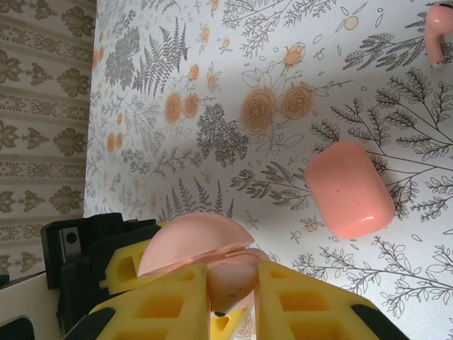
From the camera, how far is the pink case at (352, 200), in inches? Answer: 6.5
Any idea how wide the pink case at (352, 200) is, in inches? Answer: 1.7
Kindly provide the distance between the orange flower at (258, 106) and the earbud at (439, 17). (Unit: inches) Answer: 5.4
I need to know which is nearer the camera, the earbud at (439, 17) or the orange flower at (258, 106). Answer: earbud
